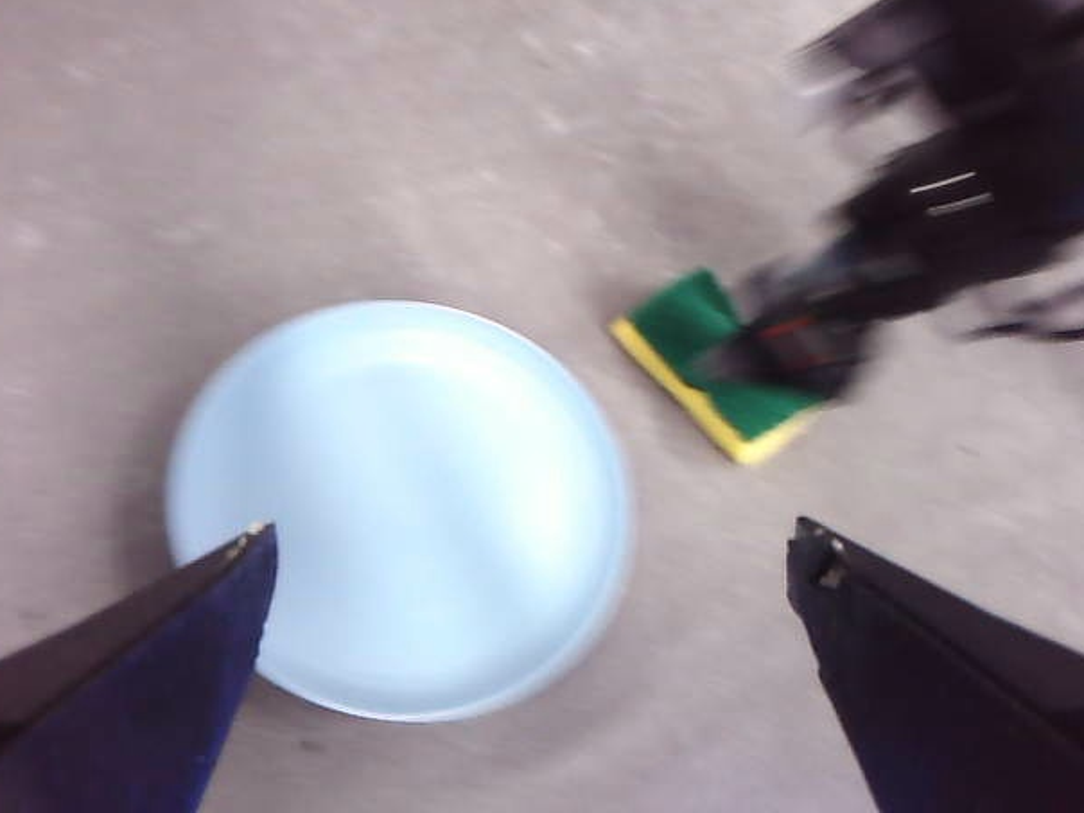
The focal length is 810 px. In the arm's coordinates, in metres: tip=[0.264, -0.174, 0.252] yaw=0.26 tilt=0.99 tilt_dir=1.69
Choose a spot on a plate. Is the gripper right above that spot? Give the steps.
Plate: at (399, 499)
Going straight down, the gripper lands at: (410, 797)
Error right in the image ≈ -0.017 m
Error up in the image ≈ 0.123 m
Image right, in the arm's axes = (cos(yaw), sin(yaw)) = (cos(0.26), sin(0.26)) = (0.966, 0.257)
Image up, in the arm's axes = (-sin(yaw), cos(yaw)) = (-0.257, 0.966)
Move = error right × image right + error up × image up = -0.017 × (0.966, 0.257) + 0.123 × (-0.257, 0.966) = (-0.048, 0.114) m
Target = tip + move = (0.264, -0.174) + (-0.048, 0.114) = (0.216, -0.060) m
Distance to move = √((-0.048)² + 0.114²) = 0.124 m
Lined up (within 0.02 m)? 0.124 ≥ 0.02, so no
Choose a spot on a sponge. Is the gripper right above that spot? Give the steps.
Sponge: at (684, 322)
Going straight down, the gripper lands at: (410, 797)
Error right in the image ≈ 0.125 m
Error up in the image ≈ 0.230 m
Image right, in the arm's axes = (cos(yaw), sin(yaw)) = (cos(0.26), sin(0.26)) = (0.966, 0.257)
Image up, in the arm's axes = (-sin(yaw), cos(yaw)) = (-0.257, 0.966)
Move = error right × image right + error up × image up = 0.125 × (0.966, 0.257) + 0.230 × (-0.257, 0.966) = (0.062, 0.254) m
Target = tip + move = (0.264, -0.174) + (0.062, 0.254) = (0.326, 0.080) m
Distance to move = √(0.062² + 0.254²) = 0.261 m
Lined up (within 0.02 m)? 0.261 ≥ 0.02, so no
